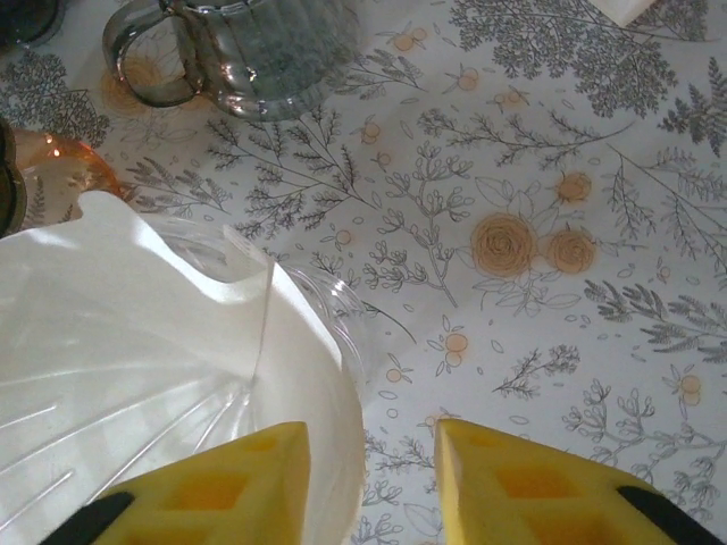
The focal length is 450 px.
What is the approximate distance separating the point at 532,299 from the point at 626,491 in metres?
0.216

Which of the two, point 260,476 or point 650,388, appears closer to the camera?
point 260,476

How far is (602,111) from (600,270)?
98mm

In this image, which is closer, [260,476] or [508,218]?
[260,476]

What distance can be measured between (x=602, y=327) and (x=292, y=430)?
0.238 meters

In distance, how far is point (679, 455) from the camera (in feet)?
0.846

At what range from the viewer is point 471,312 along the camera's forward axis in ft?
0.882

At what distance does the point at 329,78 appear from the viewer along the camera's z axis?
0.278m

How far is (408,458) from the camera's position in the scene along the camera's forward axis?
266 millimetres

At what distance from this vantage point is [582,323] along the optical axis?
26.5 cm

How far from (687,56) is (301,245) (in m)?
0.265

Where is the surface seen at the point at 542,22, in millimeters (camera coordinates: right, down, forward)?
(110, -157, 276)

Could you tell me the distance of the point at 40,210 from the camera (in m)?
0.287

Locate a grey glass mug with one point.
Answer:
(273, 45)

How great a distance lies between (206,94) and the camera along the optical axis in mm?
267

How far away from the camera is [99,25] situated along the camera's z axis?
0.291 m

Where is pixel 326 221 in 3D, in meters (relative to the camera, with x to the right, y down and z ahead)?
(-0.025, -0.031, 0.276)
